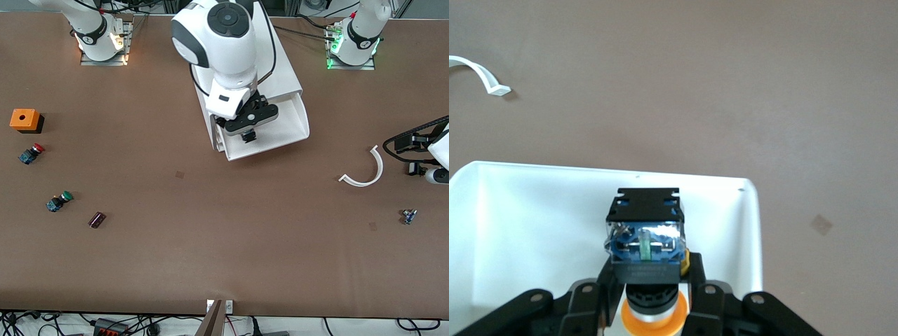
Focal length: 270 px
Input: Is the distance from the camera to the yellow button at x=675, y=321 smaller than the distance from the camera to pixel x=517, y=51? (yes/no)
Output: Yes
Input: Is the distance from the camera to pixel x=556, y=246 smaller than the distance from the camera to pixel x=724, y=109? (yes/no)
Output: Yes
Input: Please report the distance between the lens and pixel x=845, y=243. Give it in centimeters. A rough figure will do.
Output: 43
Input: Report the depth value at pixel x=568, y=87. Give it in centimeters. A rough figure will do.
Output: 47
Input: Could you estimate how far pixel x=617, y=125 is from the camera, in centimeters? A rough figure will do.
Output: 46
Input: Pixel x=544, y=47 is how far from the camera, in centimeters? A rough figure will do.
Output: 47
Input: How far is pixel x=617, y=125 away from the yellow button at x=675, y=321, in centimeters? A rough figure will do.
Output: 36
